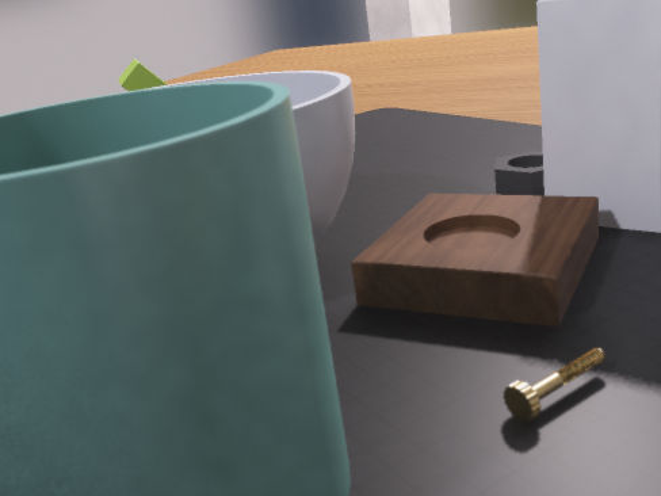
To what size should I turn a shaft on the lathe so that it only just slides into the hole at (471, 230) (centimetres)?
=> 3.5
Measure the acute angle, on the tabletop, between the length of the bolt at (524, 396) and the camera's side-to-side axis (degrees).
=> 34
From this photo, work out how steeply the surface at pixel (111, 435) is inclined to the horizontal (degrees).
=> 90
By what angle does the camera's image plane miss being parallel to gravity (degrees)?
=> 21
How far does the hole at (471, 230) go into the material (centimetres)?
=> 0.5
